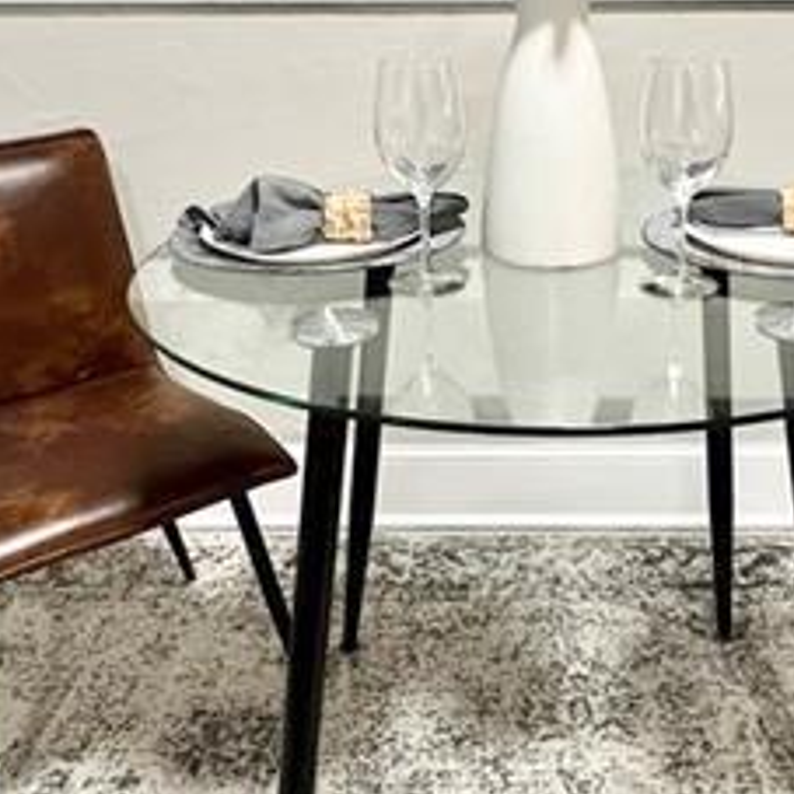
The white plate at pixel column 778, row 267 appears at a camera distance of 130.4 centimetres.
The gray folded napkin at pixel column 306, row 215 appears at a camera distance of 139.4 centimetres.
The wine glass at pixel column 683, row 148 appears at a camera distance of 133.3 centimetres.
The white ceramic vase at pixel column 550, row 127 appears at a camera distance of 129.2 centimetres.
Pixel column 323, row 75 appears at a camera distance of 178.9 centimetres.
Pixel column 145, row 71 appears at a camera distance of 179.6 centimetres.
